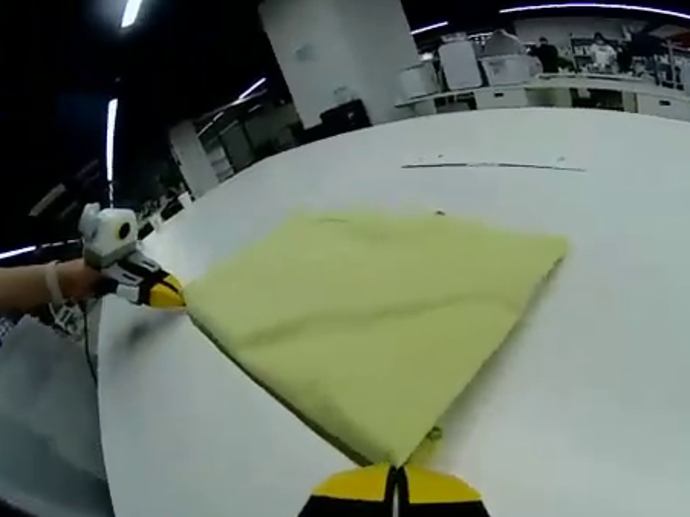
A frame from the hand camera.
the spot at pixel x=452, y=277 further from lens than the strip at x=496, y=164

no

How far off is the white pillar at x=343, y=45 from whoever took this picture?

The distance between the lens and the white pillar at x=343, y=45 is 2.383 m.

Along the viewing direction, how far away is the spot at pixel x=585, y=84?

Along the camera's viewing axis, the spot at pixel x=585, y=84 is 1.530 m out.

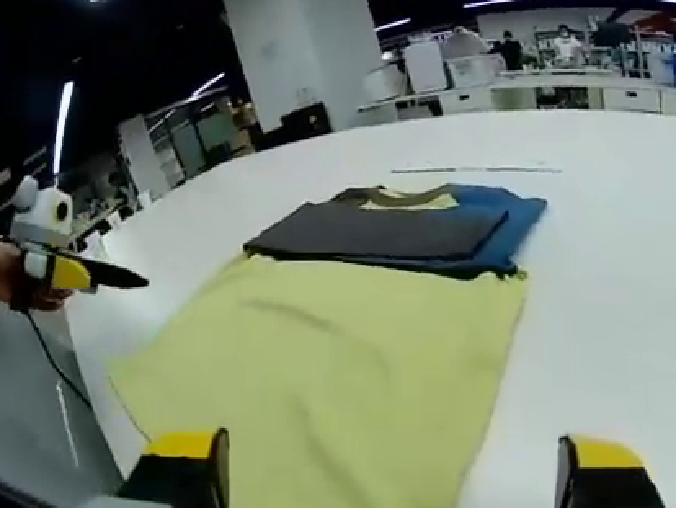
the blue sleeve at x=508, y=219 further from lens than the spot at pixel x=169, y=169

no

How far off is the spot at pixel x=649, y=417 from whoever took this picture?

The distance between the lens and the spot at pixel x=649, y=417 is 0.102 m.

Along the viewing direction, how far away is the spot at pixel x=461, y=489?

Along the camera's viewing axis, the spot at pixel x=461, y=489 is 0.119 m out.

